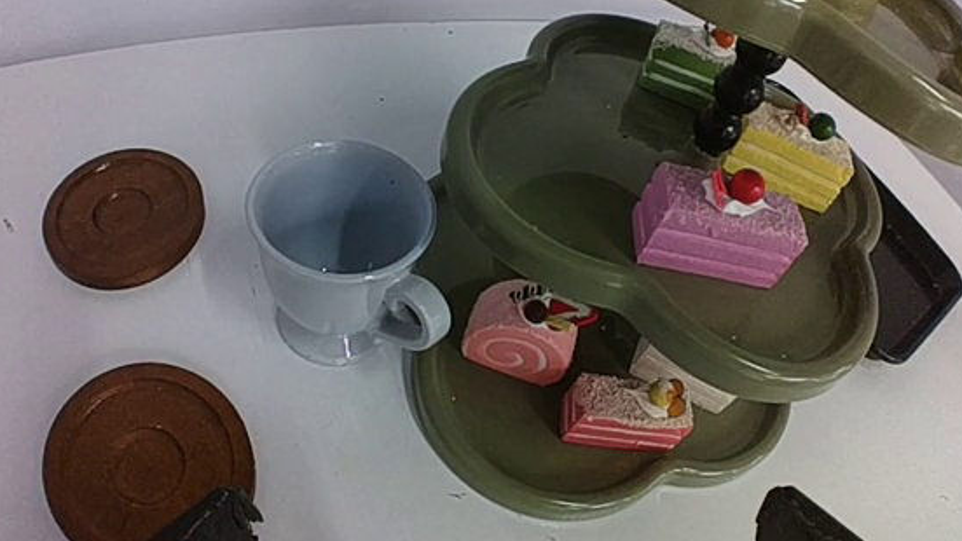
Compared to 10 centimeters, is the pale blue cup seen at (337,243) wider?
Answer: nope
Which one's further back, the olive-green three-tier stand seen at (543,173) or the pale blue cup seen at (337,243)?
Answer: the pale blue cup
